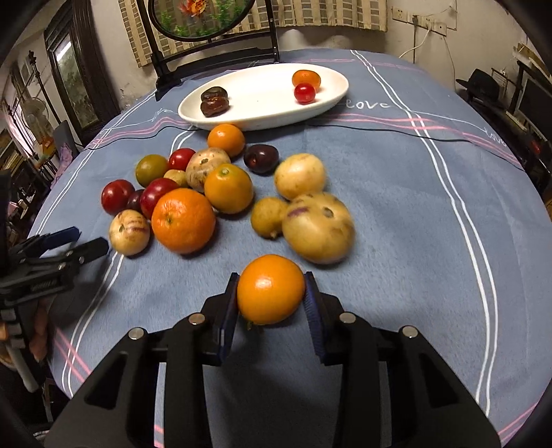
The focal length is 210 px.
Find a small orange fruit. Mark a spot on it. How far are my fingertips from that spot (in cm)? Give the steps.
Where the fingertips would meet: pixel (274, 283), depth ~ 12.9 cm
Small orange fruit: pixel (271, 288), depth ~ 9.6 cm
Forward = object depth - fingertip depth = 9.6 - 12.9 = -3.3 cm
Right of the fingertips ~ -0.2 cm
Down from the fingertips ~ -0.7 cm
Straight-line distance = sqrt(forward**2 + right**2 + down**2) = sqrt((-3.3)**2 + (-0.2)**2 + (-0.7)**2) = 3.4 cm
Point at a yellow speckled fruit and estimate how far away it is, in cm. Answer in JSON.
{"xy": [318, 232], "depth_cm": 11.1}
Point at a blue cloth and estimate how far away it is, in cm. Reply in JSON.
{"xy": [397, 214], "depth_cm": 14.3}
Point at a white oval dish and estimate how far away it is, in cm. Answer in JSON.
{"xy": [262, 100], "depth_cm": 28.5}
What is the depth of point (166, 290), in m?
0.136
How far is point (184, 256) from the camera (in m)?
0.151
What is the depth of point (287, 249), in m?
0.142
